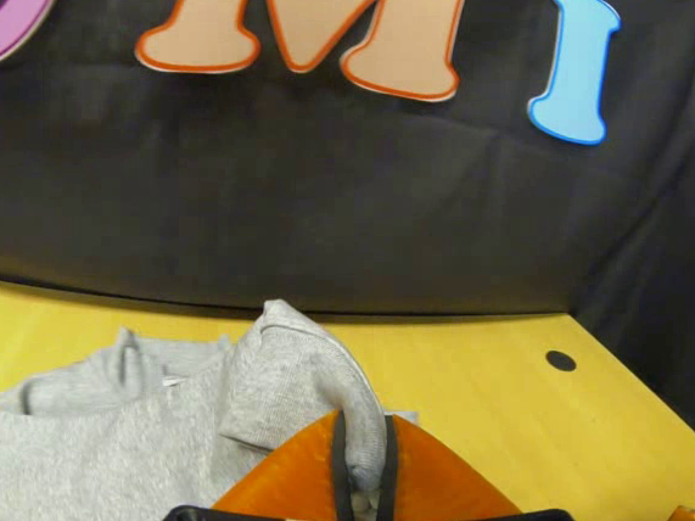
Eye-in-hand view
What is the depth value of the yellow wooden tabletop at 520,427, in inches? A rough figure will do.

15 inches

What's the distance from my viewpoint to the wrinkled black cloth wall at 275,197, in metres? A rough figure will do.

0.38 metres

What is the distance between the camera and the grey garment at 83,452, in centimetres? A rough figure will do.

22 centimetres

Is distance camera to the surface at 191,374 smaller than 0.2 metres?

no

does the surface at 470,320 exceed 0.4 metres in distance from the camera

yes

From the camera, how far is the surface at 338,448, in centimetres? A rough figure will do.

11 centimetres

